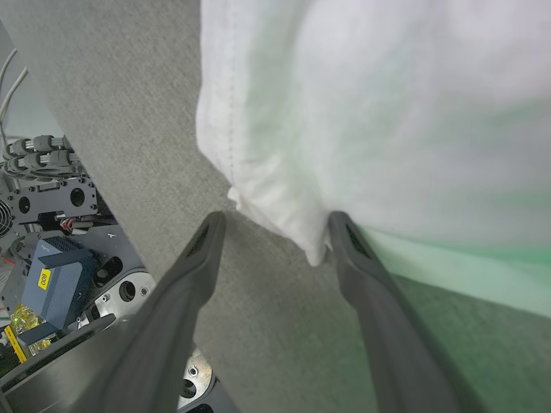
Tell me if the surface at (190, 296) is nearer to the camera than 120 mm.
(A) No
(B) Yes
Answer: B
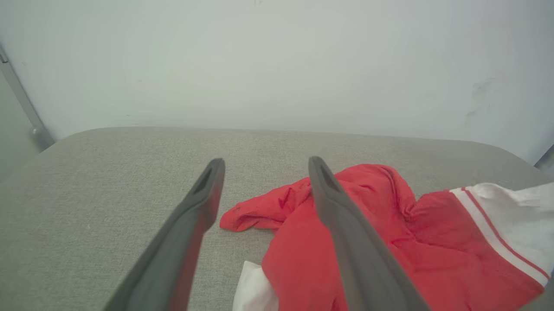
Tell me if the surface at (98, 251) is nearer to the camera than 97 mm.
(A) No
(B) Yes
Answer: A
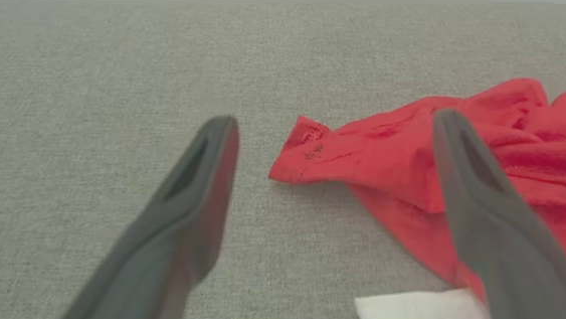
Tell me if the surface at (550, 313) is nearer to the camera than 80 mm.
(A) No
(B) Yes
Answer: B
